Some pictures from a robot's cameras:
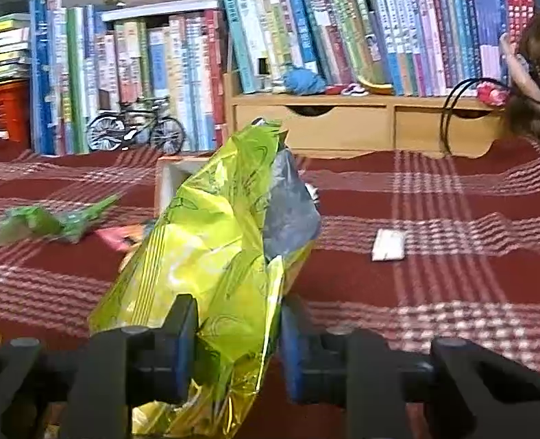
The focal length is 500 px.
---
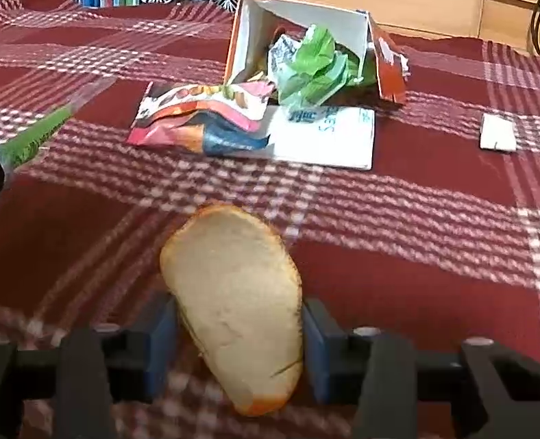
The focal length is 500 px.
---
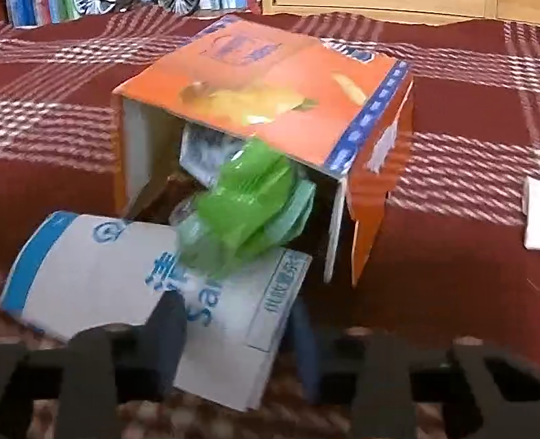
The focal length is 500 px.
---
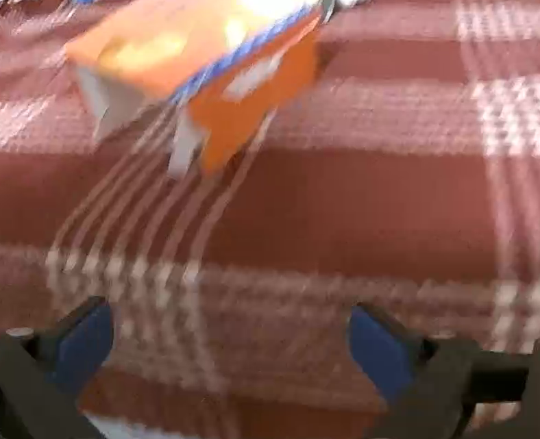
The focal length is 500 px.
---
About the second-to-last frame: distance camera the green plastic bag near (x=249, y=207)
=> 13.8 centimeters
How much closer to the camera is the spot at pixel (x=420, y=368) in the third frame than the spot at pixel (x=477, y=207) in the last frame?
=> 12.5 centimeters
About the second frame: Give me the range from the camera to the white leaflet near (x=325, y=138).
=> 30.8 centimeters
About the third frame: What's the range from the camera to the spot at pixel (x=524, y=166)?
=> 25.8 centimeters
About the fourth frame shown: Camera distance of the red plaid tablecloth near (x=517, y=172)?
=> 22.0 centimeters
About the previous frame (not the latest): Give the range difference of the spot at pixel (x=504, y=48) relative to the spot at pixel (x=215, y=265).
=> 26.2 centimeters
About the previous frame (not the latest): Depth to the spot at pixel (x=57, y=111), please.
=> 34.0 centimeters
